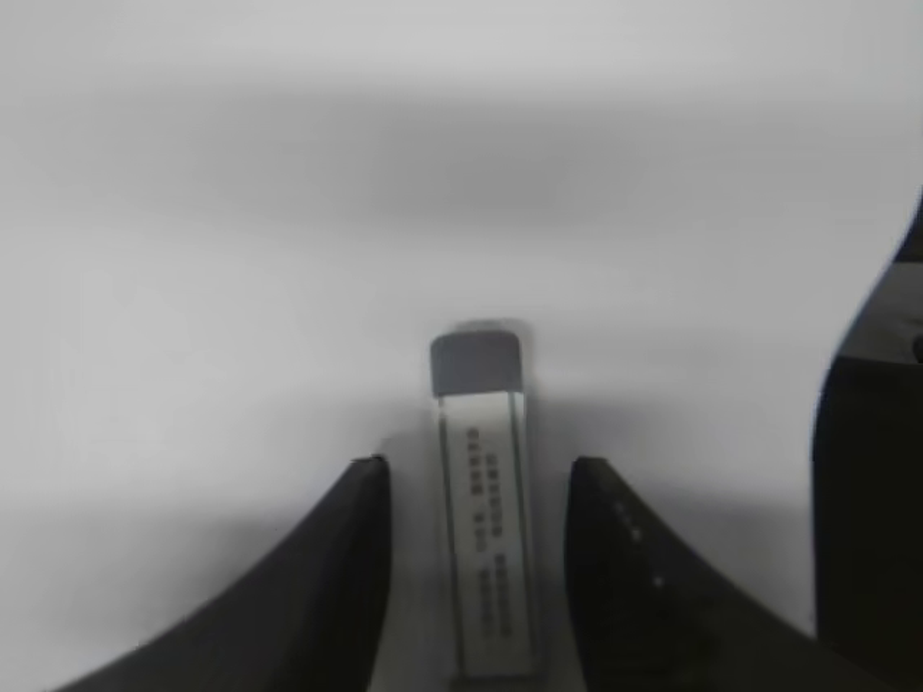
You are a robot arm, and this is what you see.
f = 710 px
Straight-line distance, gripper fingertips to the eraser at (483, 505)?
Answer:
approx. 0.2 centimetres
